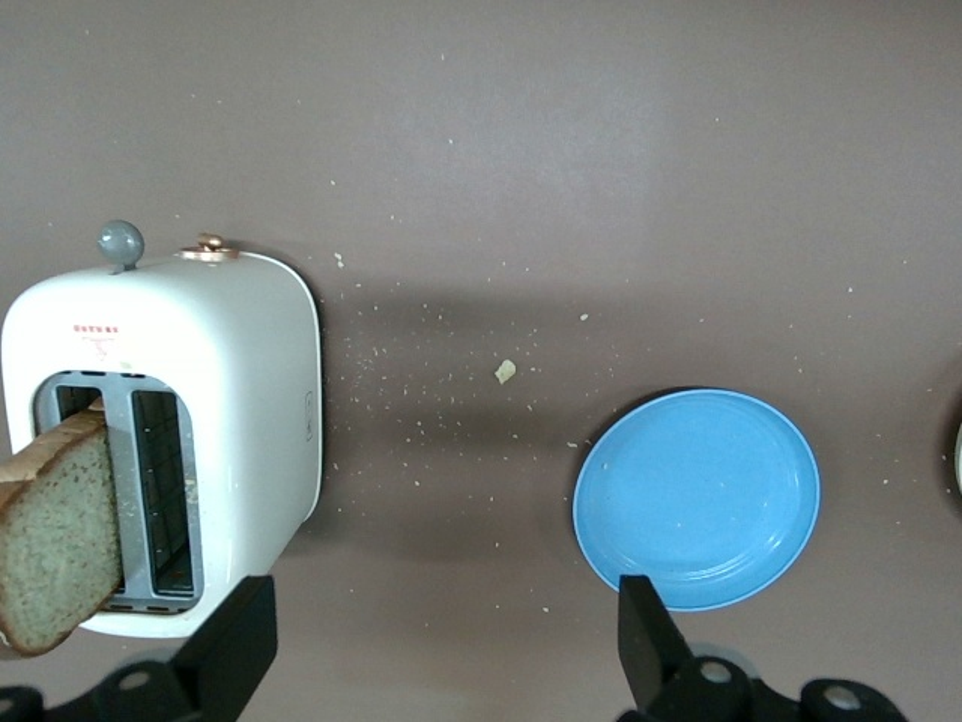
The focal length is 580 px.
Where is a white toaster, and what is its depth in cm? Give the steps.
Location: (227, 390)
Edges: (161, 260), (161, 637)
Apparent size = 637 - 260 = 377 px
True size ~ 22.5 cm
Distance from the camera = focal length * true size / apparent size = 580 * 22.5 / 377 = 34.6 cm
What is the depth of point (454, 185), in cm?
43.2
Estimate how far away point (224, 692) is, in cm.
12.1
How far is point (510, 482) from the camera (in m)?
0.49
